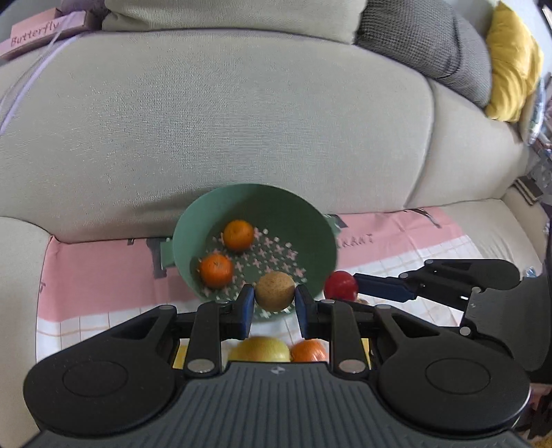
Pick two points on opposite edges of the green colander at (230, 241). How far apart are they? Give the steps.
Actual size ≈ 20.5 cm
Endpoints: (161, 244), (334, 238)
Size in the image = √((334 − 161)² + (244 − 238)²) = 173 px
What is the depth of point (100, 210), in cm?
31.7
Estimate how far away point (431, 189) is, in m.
0.555
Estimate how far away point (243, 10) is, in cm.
25.8
